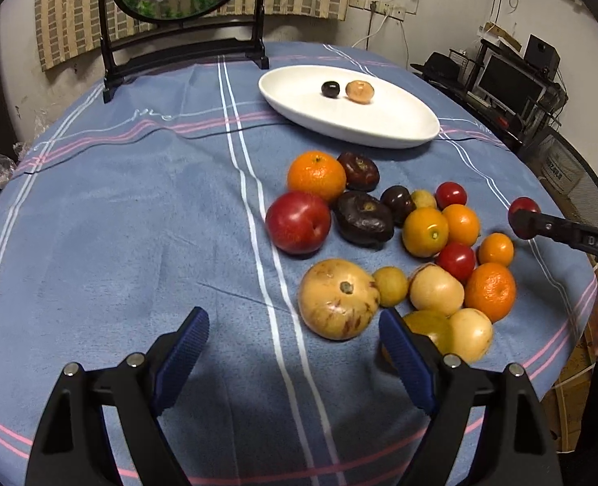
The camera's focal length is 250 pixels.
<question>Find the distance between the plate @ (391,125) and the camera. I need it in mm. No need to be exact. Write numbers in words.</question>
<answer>Three hundred three millimetres</answer>
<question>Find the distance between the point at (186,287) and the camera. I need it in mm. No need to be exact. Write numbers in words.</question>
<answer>One hundred forty-four millimetres</answer>
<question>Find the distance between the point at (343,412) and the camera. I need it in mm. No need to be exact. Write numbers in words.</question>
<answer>One hundred eight millimetres</answer>
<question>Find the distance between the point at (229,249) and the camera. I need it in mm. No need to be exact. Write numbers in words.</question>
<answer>One hundred sixty-six millimetres</answer>
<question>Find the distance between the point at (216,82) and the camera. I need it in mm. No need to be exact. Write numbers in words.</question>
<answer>Three hundred forty-seven millimetres</answer>
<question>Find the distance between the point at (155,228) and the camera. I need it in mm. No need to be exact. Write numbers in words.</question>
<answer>One hundred sixty-eight millimetres</answer>
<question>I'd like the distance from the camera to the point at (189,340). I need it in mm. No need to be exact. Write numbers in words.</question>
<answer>Eighty-nine millimetres</answer>
